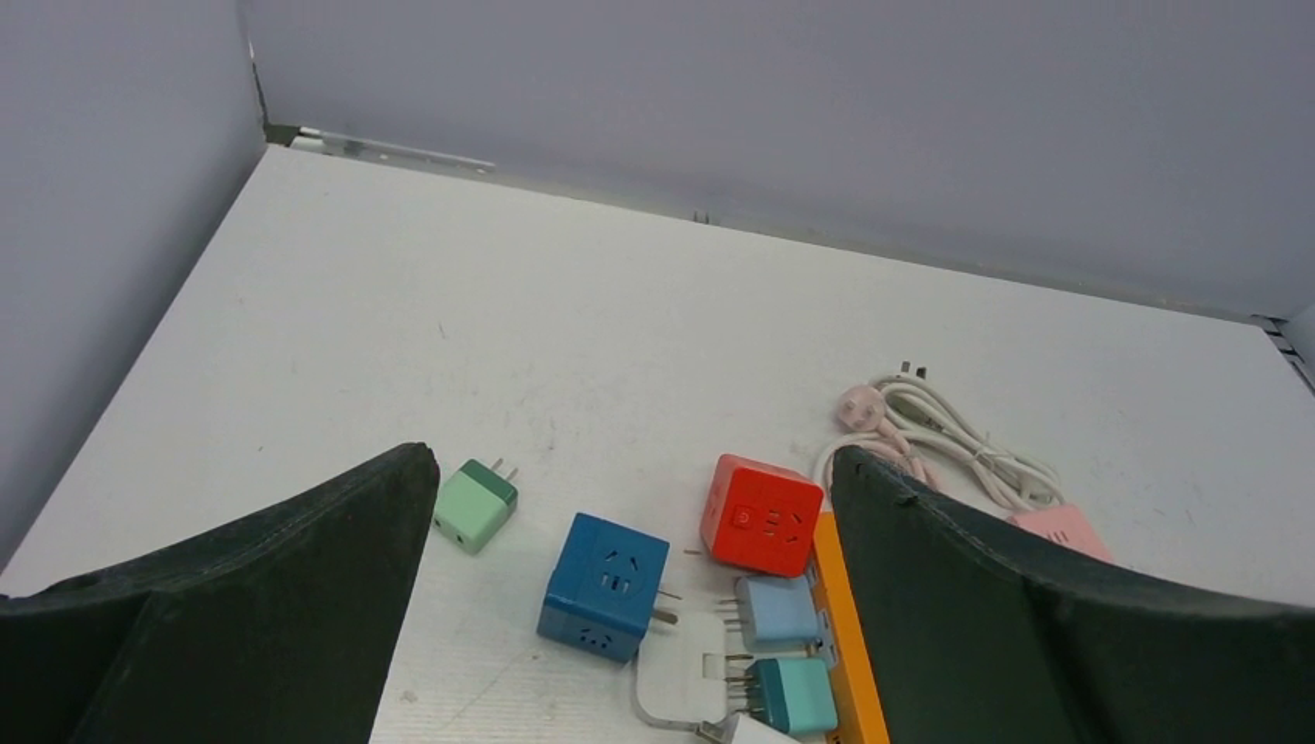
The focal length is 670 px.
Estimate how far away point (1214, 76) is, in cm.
58.8
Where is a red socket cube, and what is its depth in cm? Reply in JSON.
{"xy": [765, 502], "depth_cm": 41.1}
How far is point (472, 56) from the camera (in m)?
0.599
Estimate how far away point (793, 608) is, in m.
0.420
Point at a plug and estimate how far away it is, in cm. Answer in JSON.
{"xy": [476, 495], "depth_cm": 42.2}
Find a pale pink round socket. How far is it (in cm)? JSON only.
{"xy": [861, 409], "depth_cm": 54.1}
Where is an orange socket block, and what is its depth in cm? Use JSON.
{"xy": [861, 713], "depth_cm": 36.7}
